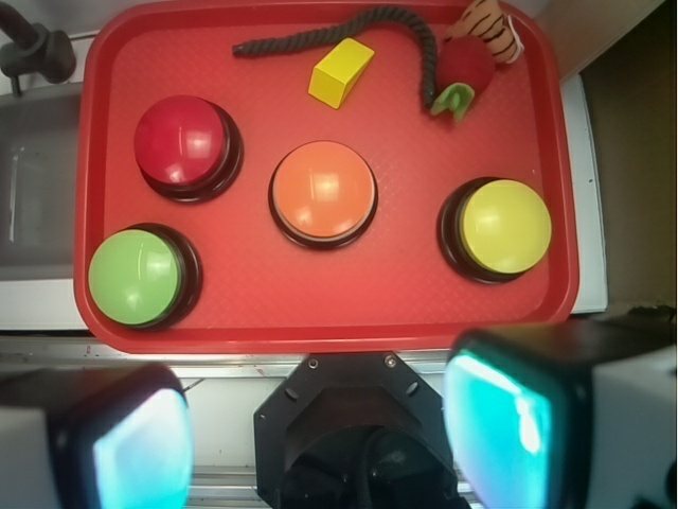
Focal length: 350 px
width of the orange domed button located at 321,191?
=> About 80 mm.
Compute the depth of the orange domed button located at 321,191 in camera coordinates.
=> About 256 mm.
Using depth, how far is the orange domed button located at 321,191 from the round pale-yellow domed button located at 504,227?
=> About 140 mm.
